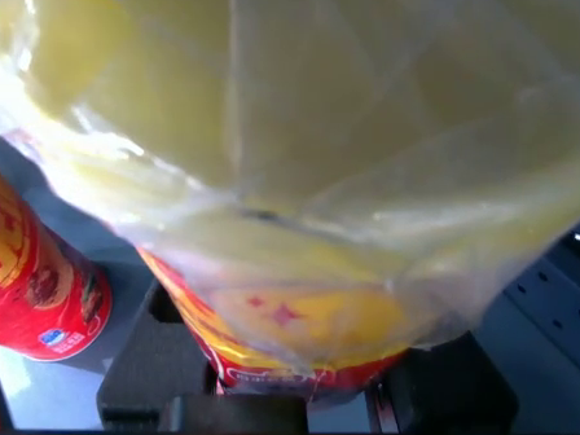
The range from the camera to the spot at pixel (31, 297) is seven inches.
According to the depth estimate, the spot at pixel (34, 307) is seven inches from the camera.
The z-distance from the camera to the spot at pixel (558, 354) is eleven inches.
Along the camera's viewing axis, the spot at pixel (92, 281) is nine inches out.
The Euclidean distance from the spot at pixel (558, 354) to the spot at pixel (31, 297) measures twelve inches.
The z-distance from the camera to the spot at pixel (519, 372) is eleven inches.
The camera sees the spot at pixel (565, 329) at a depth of eleven inches.
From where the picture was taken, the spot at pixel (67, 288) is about eight inches away.
